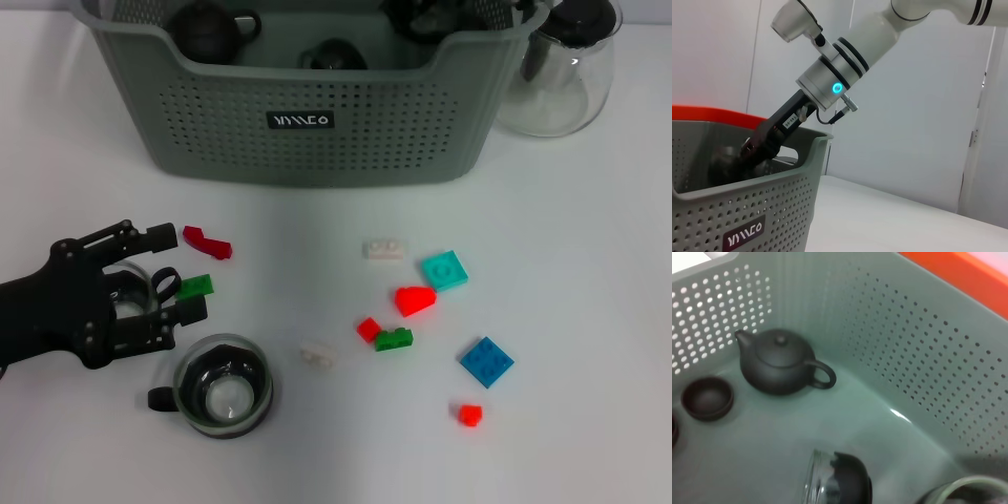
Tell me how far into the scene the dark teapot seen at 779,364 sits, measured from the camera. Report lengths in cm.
32.3 cm
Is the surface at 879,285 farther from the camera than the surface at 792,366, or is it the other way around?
the surface at 792,366
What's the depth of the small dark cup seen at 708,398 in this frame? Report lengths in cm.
33.1 cm
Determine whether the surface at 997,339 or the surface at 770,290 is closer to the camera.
the surface at 997,339
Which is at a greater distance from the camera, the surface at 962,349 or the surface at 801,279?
the surface at 801,279
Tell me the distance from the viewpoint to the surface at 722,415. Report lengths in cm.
32.4 cm
